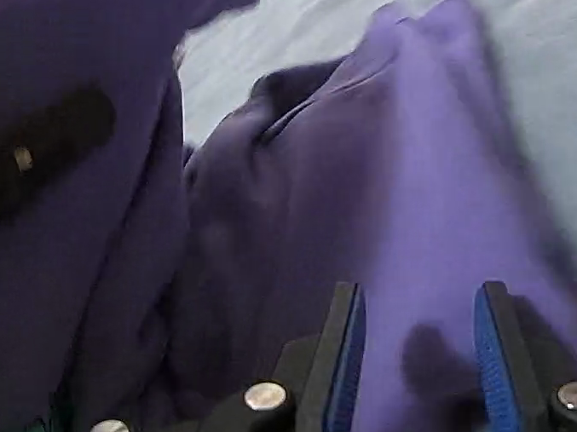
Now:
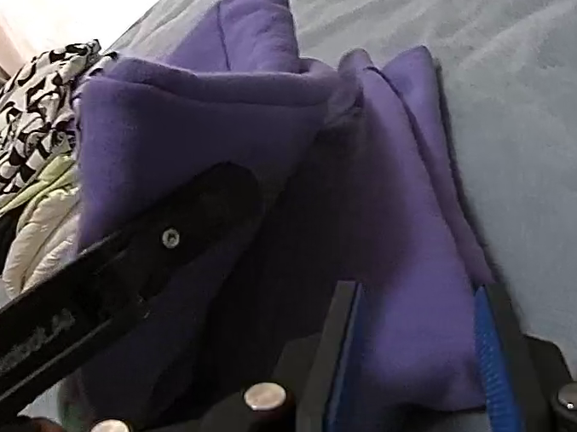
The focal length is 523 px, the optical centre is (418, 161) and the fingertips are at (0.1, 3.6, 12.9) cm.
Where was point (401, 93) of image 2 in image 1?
[441, 44]
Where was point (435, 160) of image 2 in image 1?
[487, 114]
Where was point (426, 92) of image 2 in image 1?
[470, 42]
